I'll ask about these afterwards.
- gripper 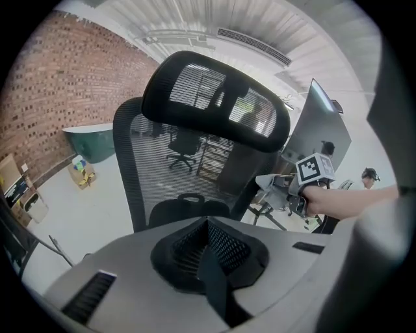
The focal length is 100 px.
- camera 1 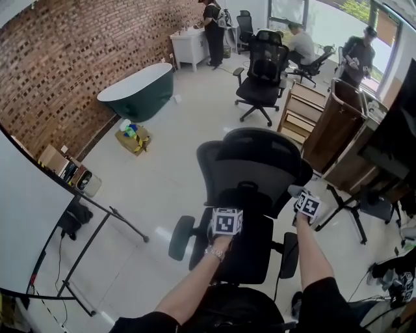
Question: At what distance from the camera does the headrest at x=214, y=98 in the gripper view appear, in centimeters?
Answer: 17.7

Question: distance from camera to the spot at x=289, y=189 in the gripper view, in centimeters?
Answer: 22.5

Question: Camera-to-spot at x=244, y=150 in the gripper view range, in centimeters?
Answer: 27.7

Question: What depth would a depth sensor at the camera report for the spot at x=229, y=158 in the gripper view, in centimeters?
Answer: 28.3

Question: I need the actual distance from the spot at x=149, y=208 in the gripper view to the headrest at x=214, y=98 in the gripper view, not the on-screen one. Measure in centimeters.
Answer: 35.8

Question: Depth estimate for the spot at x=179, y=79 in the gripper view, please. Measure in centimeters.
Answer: 13.7

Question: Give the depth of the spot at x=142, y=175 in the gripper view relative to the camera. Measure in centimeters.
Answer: 23.8

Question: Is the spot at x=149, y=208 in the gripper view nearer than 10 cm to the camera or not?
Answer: no

